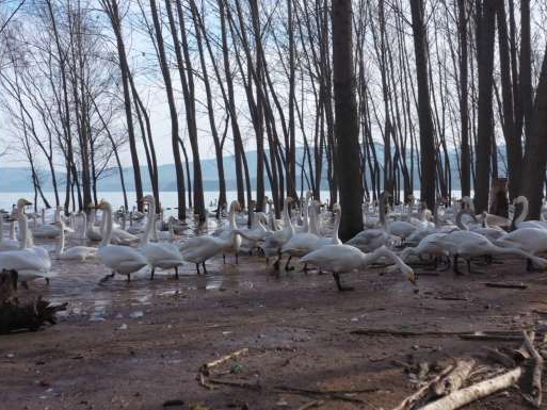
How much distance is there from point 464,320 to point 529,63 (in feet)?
34.5

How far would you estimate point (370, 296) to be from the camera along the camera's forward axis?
7497mm

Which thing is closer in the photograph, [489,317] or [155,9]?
[489,317]

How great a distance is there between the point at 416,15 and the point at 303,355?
12.1 m

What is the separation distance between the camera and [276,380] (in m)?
4.05

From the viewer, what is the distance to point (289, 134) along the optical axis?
24.9 meters

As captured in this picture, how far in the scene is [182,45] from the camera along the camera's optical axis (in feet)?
77.6

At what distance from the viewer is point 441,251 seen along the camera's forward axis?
931 cm

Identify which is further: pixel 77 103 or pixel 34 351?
pixel 77 103

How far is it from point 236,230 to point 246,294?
383cm

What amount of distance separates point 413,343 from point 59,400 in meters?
2.56

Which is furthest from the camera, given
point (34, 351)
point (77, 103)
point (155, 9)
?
point (77, 103)

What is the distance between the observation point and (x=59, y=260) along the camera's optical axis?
1292 centimetres

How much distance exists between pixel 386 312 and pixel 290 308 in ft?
3.61

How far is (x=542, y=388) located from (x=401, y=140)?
30.2 metres

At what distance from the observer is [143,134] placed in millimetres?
30419

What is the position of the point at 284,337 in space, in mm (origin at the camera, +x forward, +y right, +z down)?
(5288, 90, 1101)

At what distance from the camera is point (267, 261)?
11.7m

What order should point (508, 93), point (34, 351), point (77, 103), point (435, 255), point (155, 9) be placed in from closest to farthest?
1. point (34, 351)
2. point (435, 255)
3. point (508, 93)
4. point (155, 9)
5. point (77, 103)

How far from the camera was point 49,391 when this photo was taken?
406 centimetres

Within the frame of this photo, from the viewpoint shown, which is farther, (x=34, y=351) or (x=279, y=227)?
(x=279, y=227)

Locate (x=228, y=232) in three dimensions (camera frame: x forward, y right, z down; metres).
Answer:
(12.42, -0.87, 0.54)

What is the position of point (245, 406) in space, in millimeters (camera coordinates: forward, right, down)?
(3591, -155, 1136)
